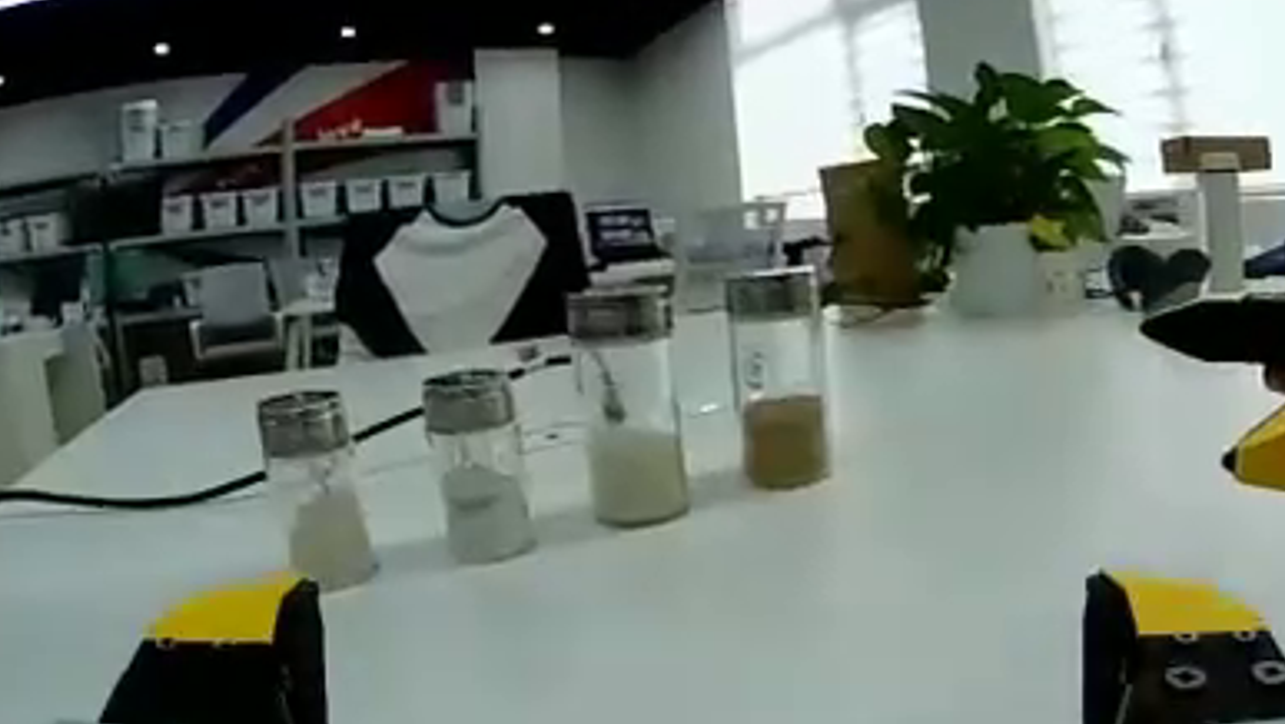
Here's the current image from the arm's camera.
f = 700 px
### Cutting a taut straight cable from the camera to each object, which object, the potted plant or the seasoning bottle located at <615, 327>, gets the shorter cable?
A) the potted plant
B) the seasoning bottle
B

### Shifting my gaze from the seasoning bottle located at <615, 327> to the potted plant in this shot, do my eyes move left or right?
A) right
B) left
A

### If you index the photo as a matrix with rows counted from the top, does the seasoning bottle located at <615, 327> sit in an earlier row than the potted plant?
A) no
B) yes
A

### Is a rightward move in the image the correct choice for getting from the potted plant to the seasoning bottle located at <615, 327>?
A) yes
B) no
B

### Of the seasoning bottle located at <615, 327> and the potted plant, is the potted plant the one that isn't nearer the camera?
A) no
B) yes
B

